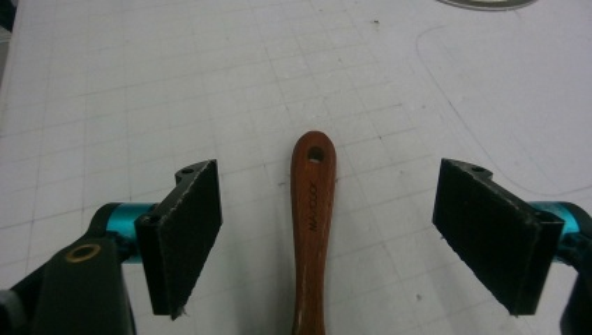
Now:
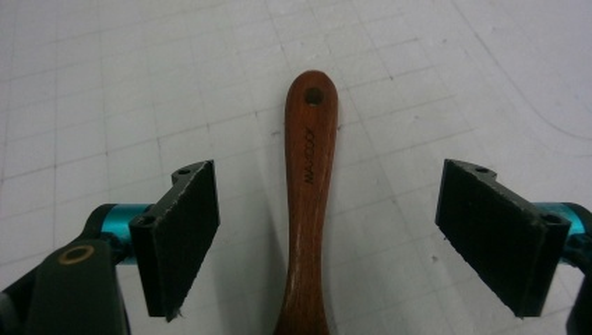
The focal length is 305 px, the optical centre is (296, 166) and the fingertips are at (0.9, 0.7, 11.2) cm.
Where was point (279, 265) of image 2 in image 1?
[287, 303]
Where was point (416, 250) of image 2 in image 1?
[403, 289]
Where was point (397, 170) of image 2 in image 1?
[386, 219]
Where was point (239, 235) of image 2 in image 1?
[250, 275]
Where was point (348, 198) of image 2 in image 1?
[344, 243]
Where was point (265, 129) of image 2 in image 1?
[273, 179]
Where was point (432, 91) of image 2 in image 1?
[414, 150]
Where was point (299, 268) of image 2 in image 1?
[305, 305]
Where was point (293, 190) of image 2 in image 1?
[299, 236]
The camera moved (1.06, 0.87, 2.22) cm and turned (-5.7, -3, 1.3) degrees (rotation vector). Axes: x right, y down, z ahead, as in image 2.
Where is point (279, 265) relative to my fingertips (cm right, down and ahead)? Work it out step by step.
In image 1: (287, 303)
Lens distortion: small
Without the rotation = (287, 303) rotated by (5.7, 3, -1.3) degrees = (306, 268)
Parallax in x = 306 - 279 = 27 px
Pixels from centre = 306 - 296 = 10 px
Depth = (focal length * move right - pixels from centre * move ahead) / parallax = (305 * 1.06 - 10 * 2.22) / 27 = (323.3 - 22.2) / 27 = 301.1 / 27 = 11.2 cm
Right of the camera = (x - centre x) * depth / focal length = (279 - 296) * 11.2 / 305 = -0.6 cm
Down from the camera = (y - centre y) * depth / focal length = (265 - 166) * 11.2 / 305 = 3.6 cm
From the fingertips = (right, down, depth) - fingertips = (-0.6, 3.6, 11.2) - (0.9, 0.7, 11.2) = (-1.5, 2.9, 0.0) cm
Between the fingers? no
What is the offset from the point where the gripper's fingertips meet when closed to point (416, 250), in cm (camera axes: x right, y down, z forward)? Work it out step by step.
In image 1: (403, 289)
Lens distortion: small
Without the rotation = (403, 289) rotated by (5.7, 3, -1.3) degrees = (420, 254)
Parallax in x = 420 - 416 = 4 px, too small to triangulate
Depth ~ 12.1 cm
Right of the camera = (x - centre x) * depth / focal length = (416 - 296) * 12.1 / 305 = 4.8 cm
Down from the camera = (y - centre y) * depth / focal length = (250 - 166) * 12.1 / 305 = 3.3 cm
From the fingertips = (right, down, depth) - fingertips = (4.8, 3.3, 12.1) - (0.9, 0.7, 11.2) = (3.9, 2.6, 0.9) cm
Between the fingers? no
